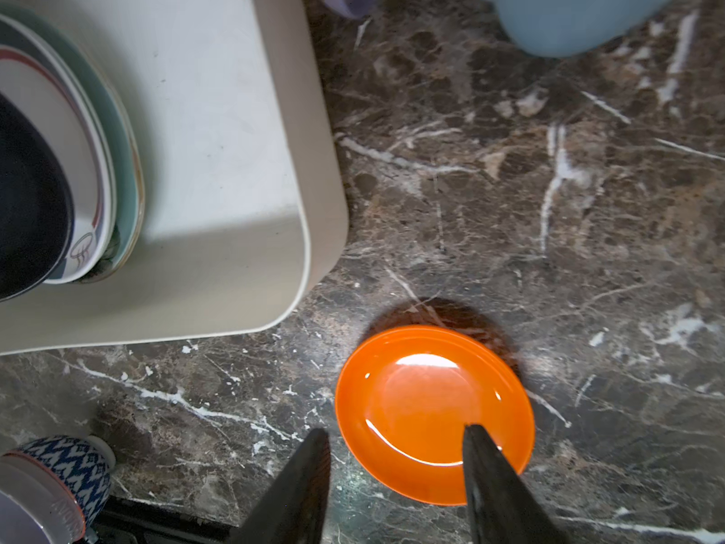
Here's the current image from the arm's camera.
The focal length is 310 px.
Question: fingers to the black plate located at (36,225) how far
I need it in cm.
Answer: 27.1

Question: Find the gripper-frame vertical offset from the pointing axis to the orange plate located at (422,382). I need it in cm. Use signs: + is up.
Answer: -9.7

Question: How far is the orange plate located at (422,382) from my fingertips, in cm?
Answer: 15.4

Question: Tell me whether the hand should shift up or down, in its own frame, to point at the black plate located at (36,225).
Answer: up

